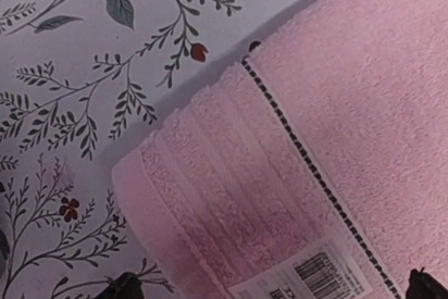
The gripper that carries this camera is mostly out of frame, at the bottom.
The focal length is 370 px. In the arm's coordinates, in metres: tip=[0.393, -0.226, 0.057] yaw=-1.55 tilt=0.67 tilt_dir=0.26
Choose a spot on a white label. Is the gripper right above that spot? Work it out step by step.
White label: at (316, 282)
Spot straight below the gripper: (298, 260)
Error right in the image ≈ 0.008 m
Error up in the image ≈ -0.009 m
Image right, in the arm's axes = (cos(yaw), sin(yaw)) = (cos(-1.55), sin(-1.55)) = (0.021, -1.000)
Image up, in the arm's axes = (-sin(yaw), cos(yaw)) = (1.000, 0.021)
Move = error right * image right + error up * image up = 0.008 * (0.021, -1.000) + (-0.009) * (1.000, 0.021) = (-0.009, -0.008) m
Goal = tip + move = (0.393, -0.226) + (-0.009, -0.008) = (0.384, -0.234) m
Distance to move = sqrt((-0.009)^2 + (-0.008)^2) = 0.012 m
Lined up (within 0.02 m)? 0.012 < 0.02, so yes
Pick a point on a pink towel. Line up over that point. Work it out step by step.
Pink towel: at (427, 121)
Spot straight below the gripper: (298, 260)
Error right in the image ≈ 0.054 m
Error up in the image ≈ 0.055 m
Image right, in the arm's axes = (cos(yaw), sin(yaw)) = (cos(-1.55), sin(-1.55)) = (0.021, -1.000)
Image up, in the arm's axes = (-sin(yaw), cos(yaw)) = (1.000, 0.021)
Move = error right * image right + error up * image up = 0.054 * (0.021, -1.000) + 0.055 * (1.000, 0.021) = (0.056, -0.053) m
Goal = tip + move = (0.393, -0.226) + (0.056, -0.053) = (0.449, -0.279) m
Distance to move = sqrt(0.056^2 + (-0.053)^2) = 0.077 m
Lined up before moving (within 0.02 m)? 0.077 >= 0.02, so no
